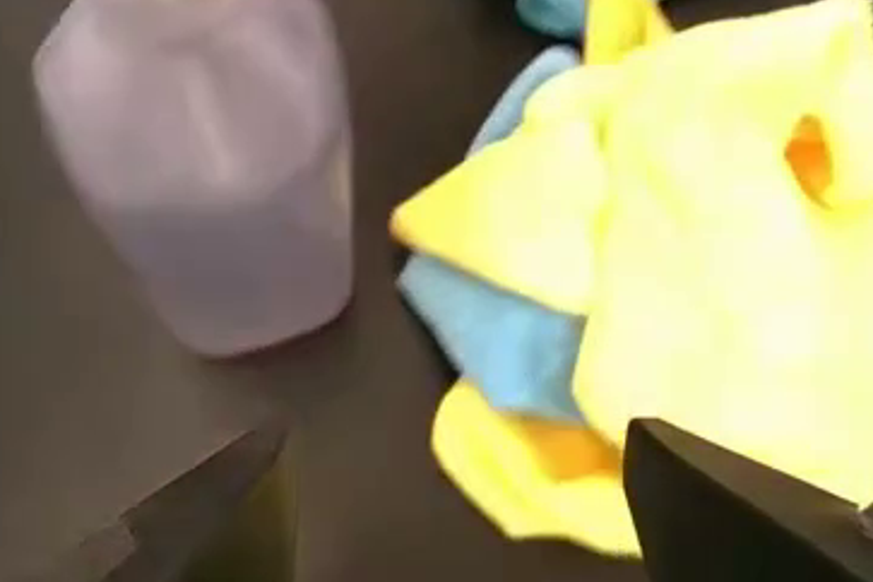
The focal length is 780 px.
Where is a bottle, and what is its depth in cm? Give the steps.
Pixel: (208, 133)
Edges: (42, 123), (349, 123)
Size in pixels = 349 - 42 = 307 px
Actual size ~ 9.0 cm
Distance from the camera = focal length * actual size / size in pixels = 780 * 9.0 / 307 = 22.9 cm
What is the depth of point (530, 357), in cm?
29.1
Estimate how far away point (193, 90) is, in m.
0.213
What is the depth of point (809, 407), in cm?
28.3
